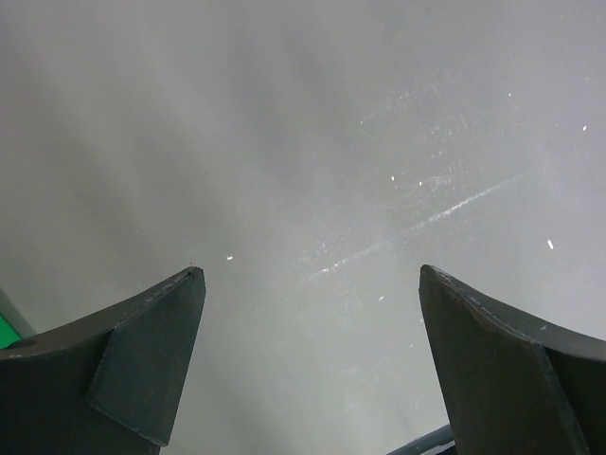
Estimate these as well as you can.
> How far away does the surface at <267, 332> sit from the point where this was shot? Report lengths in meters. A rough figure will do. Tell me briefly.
Estimated at 0.28 meters.
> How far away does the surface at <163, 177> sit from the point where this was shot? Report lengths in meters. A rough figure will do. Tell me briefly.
Estimated at 0.25 meters.
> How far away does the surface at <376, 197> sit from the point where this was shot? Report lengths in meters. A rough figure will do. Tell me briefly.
Estimated at 0.27 meters.
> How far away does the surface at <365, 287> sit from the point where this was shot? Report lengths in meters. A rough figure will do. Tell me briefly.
Estimated at 0.28 meters.
